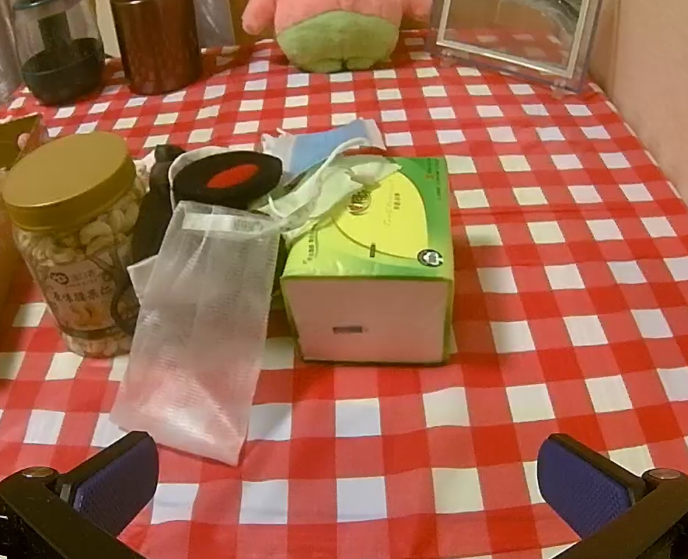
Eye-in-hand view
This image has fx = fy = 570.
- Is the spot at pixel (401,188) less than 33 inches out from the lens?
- Yes.
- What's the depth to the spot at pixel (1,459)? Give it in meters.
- The camera is 0.336 meters from the spot at pixel (1,459).
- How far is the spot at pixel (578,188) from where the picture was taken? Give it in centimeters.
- The depth is 50.8 centimeters.
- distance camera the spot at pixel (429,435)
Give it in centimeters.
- Estimated at 33.5 centimeters.
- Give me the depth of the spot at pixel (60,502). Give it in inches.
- It's about 3.0 inches away.
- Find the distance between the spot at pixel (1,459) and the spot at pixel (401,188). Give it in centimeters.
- I'd say 33.0 centimeters.
